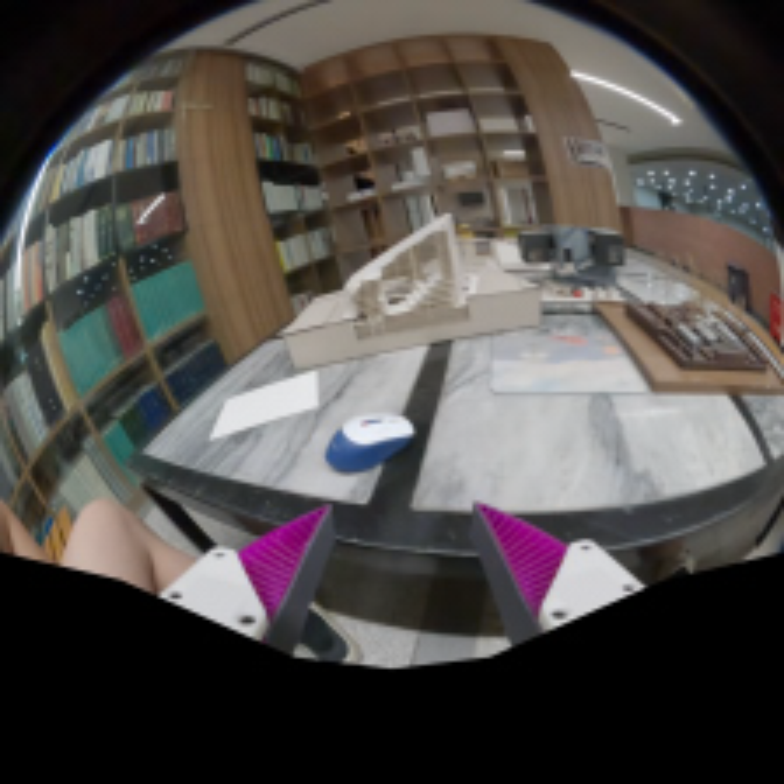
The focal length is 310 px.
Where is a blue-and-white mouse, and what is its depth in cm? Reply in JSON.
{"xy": [372, 435], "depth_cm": 34.9}
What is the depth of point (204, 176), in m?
1.204
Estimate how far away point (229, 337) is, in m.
1.586
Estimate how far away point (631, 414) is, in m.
0.309
